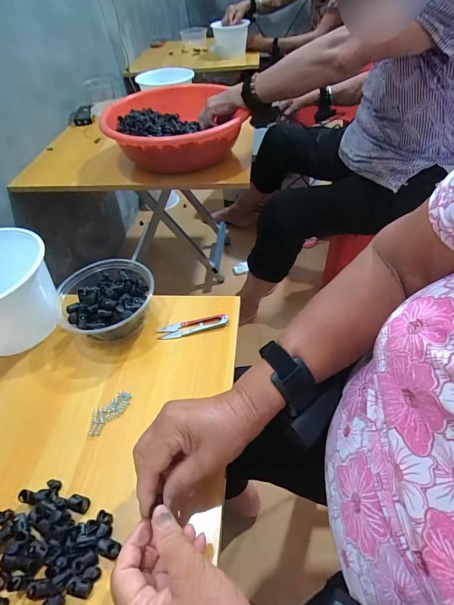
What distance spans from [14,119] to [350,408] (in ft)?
3.837

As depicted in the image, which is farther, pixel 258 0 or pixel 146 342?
pixel 258 0

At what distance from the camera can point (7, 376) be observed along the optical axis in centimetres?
45.0

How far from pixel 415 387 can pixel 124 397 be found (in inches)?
12.80

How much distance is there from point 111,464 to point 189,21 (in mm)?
1787

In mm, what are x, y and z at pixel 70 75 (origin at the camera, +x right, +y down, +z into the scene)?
(-456, -661, 983)

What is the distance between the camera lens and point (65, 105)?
984 mm

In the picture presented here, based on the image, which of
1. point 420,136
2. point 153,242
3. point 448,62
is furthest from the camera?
point 153,242

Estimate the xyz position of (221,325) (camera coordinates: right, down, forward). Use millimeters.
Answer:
(-8, 33, 477)

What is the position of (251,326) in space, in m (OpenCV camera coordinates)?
(0.078, 0.075, 1.068)

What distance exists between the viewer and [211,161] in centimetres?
78.5

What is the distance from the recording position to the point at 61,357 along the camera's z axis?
1.522 ft

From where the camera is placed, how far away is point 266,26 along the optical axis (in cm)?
150.7

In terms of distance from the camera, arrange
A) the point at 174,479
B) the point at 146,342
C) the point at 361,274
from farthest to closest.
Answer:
1. the point at 146,342
2. the point at 361,274
3. the point at 174,479

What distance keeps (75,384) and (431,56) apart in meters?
0.873

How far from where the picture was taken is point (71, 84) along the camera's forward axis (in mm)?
994

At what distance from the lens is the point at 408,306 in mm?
248

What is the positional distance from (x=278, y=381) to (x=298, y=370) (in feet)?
0.074

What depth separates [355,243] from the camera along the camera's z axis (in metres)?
0.968

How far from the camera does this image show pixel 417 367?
21.3cm

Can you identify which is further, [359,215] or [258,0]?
[258,0]

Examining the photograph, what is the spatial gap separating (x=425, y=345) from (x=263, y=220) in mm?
703

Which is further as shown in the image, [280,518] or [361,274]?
[280,518]
